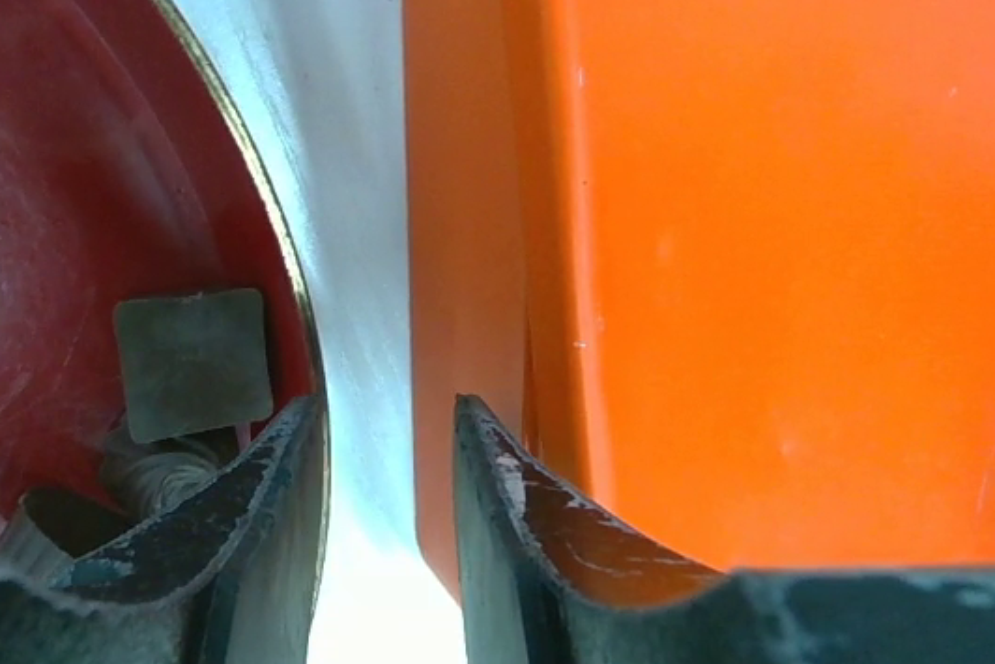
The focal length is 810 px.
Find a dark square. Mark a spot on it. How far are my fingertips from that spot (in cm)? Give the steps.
Where the fingertips would meet: at (385, 410), depth ≈ 14.9 cm
Dark square: at (193, 348), depth ≈ 14.9 cm
Ahead = object depth - fingertip depth = 14.9 - 14.9 = 0.0 cm
Right of the fingertips ≈ -3.5 cm
Down from the fingertips ≈ -1.1 cm
Distance = sqrt(ahead^2 + right^2 + down^2) = sqrt(0.0^2 + (-3.5)^2 + (-1.1)^2) = 3.7 cm
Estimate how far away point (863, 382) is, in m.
0.15
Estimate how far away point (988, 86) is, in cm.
14.9
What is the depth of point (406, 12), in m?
0.16
